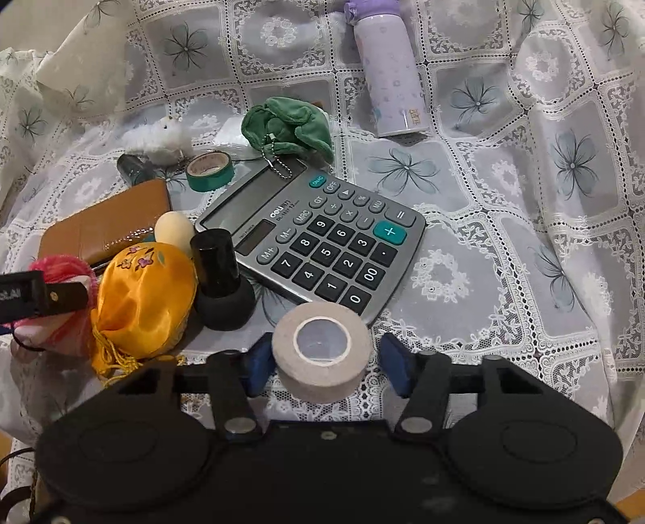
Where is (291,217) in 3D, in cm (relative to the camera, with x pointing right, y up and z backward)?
(-2.6, 3.6, -21.3)

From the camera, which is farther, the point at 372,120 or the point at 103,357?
the point at 372,120

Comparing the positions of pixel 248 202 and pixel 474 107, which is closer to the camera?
pixel 248 202

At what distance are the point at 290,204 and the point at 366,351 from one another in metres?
0.133

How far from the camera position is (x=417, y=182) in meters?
0.258

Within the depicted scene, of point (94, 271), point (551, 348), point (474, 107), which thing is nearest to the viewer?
point (551, 348)

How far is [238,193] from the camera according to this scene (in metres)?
0.217

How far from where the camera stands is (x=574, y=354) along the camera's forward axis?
5.98 inches

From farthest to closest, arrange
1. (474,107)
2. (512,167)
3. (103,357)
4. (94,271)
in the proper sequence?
1. (474,107)
2. (512,167)
3. (94,271)
4. (103,357)

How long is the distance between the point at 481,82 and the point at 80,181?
51.2cm

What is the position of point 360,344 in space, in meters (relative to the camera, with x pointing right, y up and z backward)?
(0.015, -0.034, -0.129)

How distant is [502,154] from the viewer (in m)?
0.282

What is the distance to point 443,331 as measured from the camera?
16.7 cm

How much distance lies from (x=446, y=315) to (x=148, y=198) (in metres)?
0.245

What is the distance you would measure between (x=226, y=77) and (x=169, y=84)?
9.0 cm

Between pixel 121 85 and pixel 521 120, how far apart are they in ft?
1.717

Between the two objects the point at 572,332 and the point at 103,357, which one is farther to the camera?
the point at 572,332

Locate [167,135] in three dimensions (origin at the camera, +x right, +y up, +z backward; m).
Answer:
(-0.159, 0.132, -0.249)

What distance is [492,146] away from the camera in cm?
29.0

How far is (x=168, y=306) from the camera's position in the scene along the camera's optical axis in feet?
0.447

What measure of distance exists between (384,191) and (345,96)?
0.162m

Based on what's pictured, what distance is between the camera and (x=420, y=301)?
0.181 m

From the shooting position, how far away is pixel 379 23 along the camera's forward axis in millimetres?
239
